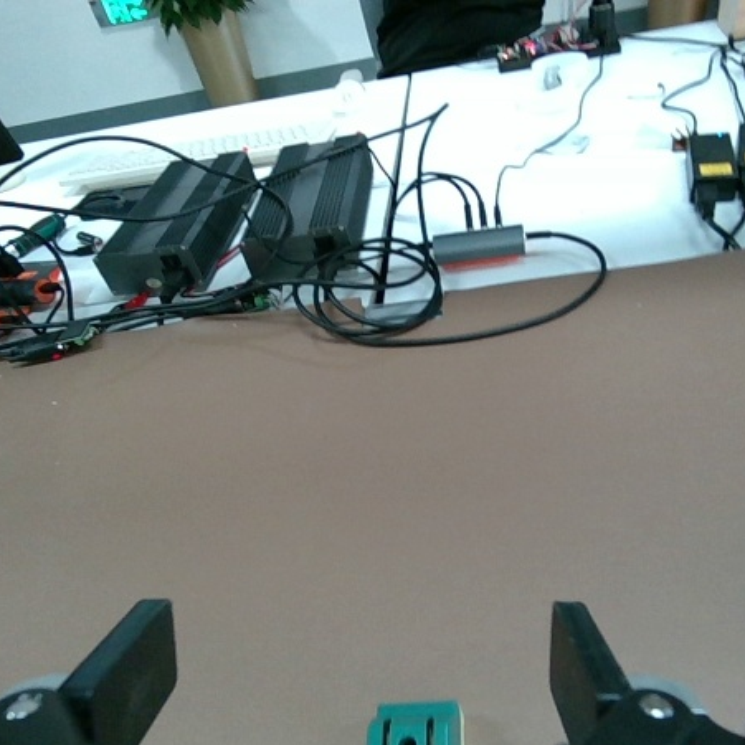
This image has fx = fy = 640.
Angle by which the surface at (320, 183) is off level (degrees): 1
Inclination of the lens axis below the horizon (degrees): 40
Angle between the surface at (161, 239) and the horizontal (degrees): 3
